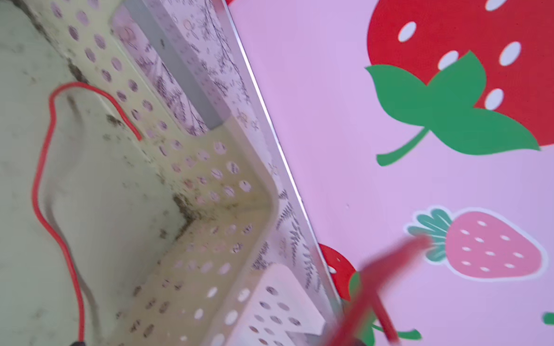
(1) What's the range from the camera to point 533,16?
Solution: Somewhere near 0.255 m.
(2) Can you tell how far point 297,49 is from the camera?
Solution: Roughly 0.340 m from the viewpoint.
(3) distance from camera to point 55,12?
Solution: Roughly 0.168 m.
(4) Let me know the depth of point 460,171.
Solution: Point 460,171 sits about 0.310 m away.
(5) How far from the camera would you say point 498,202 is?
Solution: I'd estimate 0.304 m.
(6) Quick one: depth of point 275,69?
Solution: It's 0.359 m away.
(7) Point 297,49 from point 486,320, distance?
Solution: Just about 0.309 m.
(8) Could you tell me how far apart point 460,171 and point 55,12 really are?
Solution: That's roughly 0.331 m.
